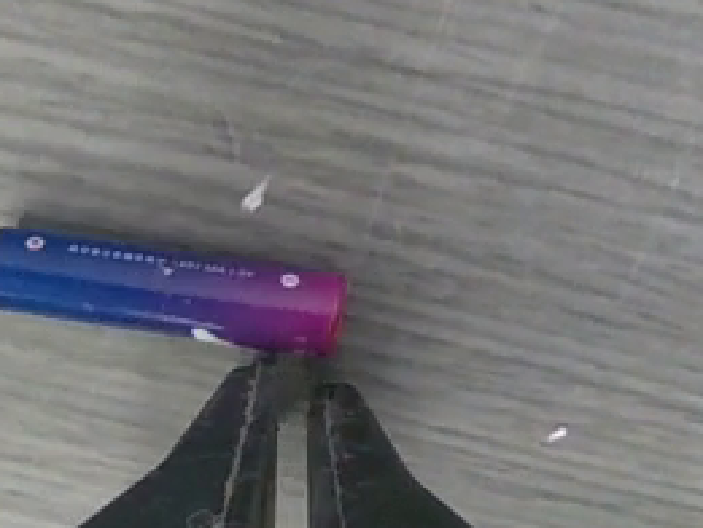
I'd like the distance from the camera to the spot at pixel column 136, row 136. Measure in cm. 14.0
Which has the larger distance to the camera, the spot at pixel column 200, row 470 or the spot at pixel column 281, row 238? spot at pixel column 281, row 238
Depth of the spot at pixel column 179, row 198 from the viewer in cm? 14.3
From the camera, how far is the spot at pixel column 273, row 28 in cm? 13.5
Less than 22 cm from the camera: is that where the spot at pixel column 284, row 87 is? Yes
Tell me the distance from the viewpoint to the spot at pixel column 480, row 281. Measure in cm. 14.5
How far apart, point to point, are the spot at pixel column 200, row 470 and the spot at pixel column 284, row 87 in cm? 5.0
